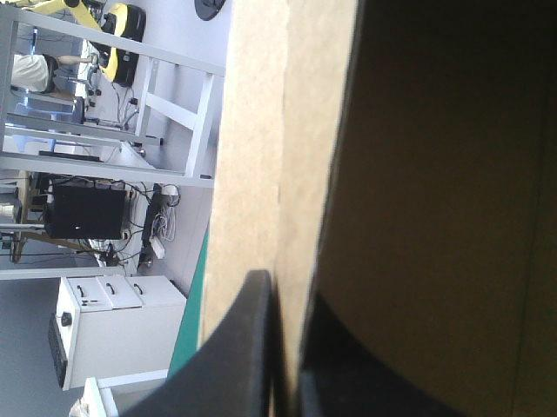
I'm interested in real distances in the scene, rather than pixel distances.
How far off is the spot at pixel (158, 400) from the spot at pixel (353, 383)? 0.029 m
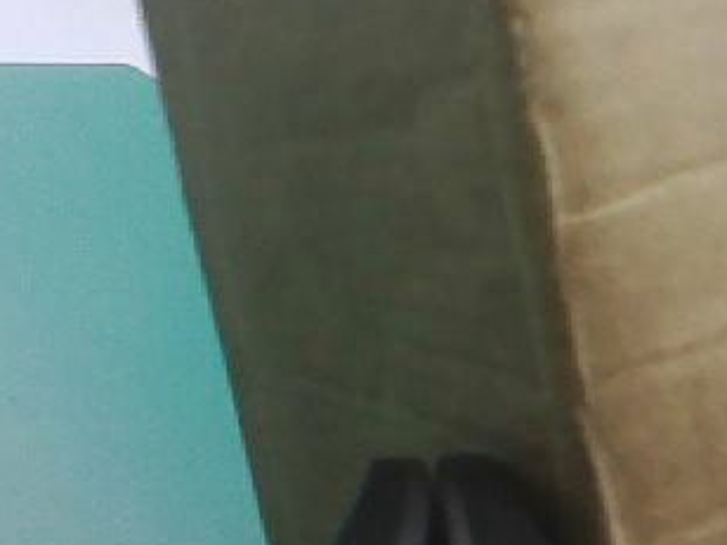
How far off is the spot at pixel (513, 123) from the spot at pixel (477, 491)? 0.033 m
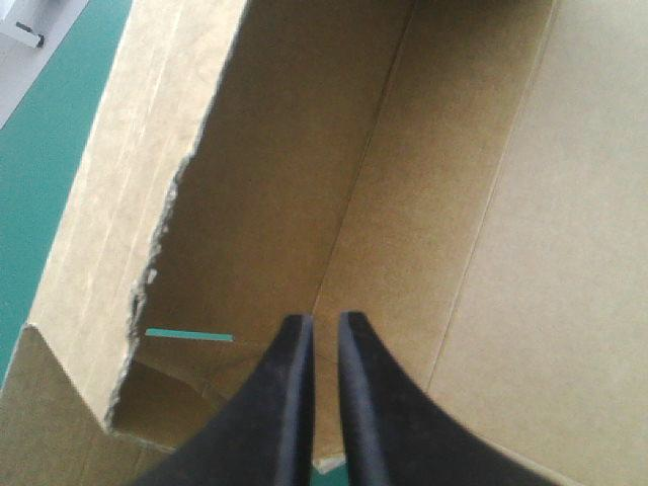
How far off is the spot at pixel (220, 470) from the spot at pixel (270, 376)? 0.027 m
